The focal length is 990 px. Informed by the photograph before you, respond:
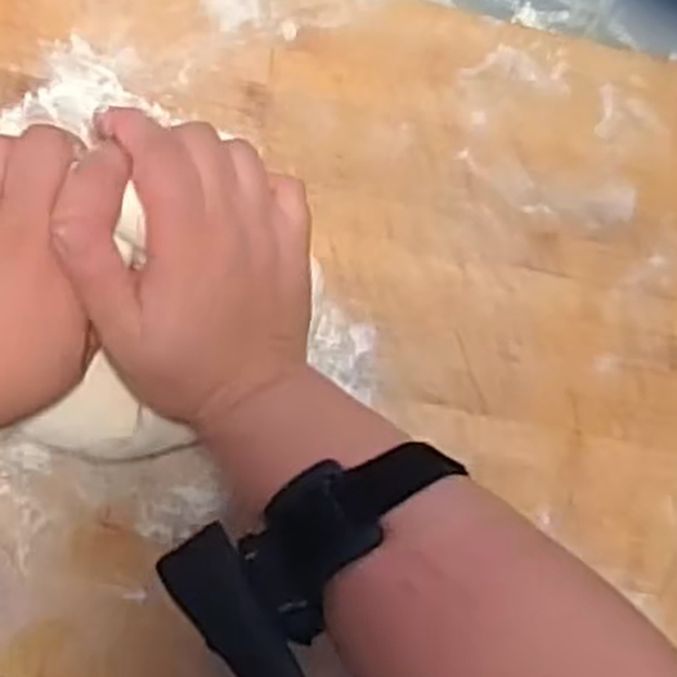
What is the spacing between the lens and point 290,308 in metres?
0.42

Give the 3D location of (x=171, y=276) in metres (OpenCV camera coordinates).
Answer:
(-0.065, -0.024, 0.377)

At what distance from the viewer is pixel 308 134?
449 mm

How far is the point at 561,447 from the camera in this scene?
51.4 centimetres

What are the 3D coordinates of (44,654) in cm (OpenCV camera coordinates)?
(-13.9, 14.8, 46.5)

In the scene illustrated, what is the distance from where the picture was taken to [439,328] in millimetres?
483

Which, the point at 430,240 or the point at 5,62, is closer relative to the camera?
the point at 5,62

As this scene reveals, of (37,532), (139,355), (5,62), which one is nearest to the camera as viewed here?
(139,355)

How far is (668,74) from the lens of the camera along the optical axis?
482mm

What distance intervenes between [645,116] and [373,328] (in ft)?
0.54

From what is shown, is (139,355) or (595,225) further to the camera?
(595,225)

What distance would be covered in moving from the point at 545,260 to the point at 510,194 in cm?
3.7

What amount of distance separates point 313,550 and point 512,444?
0.589 feet

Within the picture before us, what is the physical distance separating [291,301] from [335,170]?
0.07m

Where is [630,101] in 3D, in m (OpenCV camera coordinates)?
(0.137, -0.114, 0.483)

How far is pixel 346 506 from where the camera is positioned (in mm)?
347

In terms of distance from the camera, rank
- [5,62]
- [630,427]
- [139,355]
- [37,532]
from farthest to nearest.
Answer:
[630,427], [37,532], [5,62], [139,355]

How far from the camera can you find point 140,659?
0.48 metres

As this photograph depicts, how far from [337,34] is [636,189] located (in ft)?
0.54

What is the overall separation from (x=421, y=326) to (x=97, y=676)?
226mm

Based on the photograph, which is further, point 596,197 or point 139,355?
point 596,197

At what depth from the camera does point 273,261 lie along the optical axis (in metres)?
0.41

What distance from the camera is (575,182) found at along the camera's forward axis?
48.5cm
